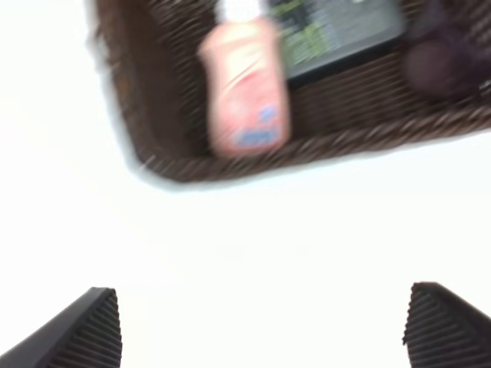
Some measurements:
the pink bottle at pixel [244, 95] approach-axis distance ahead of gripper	21.4 cm
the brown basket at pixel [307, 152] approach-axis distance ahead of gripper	15.3 cm
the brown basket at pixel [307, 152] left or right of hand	right
